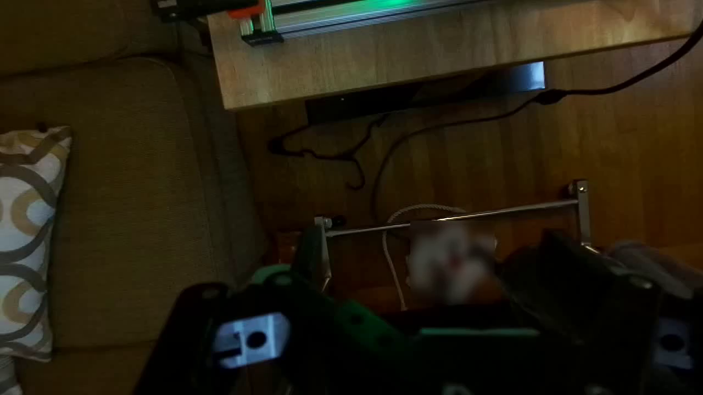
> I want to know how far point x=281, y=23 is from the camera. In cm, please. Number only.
42.8
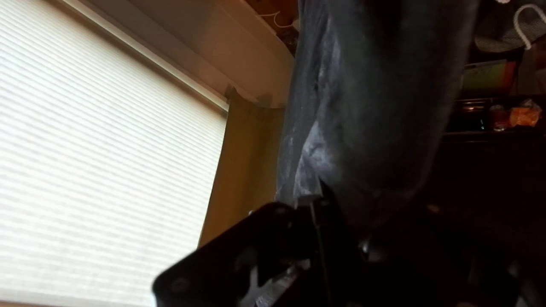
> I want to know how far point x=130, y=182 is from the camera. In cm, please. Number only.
109.9
